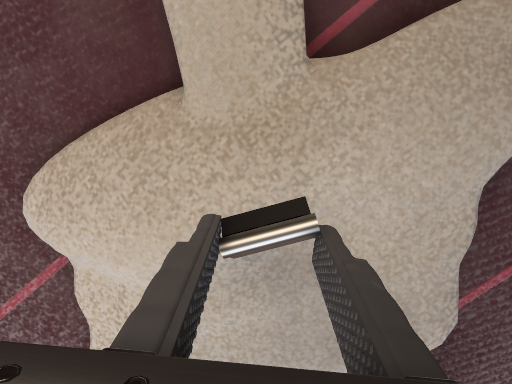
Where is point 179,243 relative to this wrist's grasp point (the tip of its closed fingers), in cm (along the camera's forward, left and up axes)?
(-4.9, 4.1, 0.4)

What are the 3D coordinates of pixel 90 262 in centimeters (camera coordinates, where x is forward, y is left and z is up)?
(29.3, 13.8, -5.9)

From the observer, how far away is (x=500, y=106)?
25.4cm

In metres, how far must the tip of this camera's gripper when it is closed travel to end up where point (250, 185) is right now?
0.063

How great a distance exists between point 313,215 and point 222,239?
51 mm

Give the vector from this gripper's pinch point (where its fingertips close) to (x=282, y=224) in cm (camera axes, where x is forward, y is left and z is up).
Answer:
(-1.9, -0.7, 1.0)

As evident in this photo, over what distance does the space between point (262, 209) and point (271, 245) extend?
0.072 ft

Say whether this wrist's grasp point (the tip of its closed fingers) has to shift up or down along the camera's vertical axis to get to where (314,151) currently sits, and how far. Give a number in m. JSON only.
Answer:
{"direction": "up", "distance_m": 0.057}

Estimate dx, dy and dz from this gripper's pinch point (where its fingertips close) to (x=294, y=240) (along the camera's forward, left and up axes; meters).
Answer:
(-0.018, -0.014, 0.001)

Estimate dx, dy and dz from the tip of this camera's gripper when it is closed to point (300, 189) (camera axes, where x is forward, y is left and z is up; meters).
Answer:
(0.057, -0.027, 0.029)

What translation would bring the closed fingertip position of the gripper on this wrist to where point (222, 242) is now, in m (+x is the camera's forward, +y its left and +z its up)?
(-0.017, 0.025, 0.000)

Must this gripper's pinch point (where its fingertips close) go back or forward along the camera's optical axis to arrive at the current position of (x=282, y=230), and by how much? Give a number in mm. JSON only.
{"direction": "back", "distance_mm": 21}

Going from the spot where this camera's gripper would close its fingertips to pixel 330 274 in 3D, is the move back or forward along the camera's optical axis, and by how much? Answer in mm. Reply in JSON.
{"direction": "back", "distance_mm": 46}

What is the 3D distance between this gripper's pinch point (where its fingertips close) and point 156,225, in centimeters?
10.2

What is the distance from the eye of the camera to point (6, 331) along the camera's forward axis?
1.185 feet

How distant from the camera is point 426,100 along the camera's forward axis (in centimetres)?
25.7

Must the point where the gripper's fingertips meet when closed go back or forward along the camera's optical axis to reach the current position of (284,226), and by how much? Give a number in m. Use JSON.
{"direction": "back", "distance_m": 0.020}

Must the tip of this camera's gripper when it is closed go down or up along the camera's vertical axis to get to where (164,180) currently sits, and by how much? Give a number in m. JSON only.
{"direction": "up", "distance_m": 0.036}

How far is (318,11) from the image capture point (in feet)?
0.937

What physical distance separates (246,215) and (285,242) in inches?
1.08
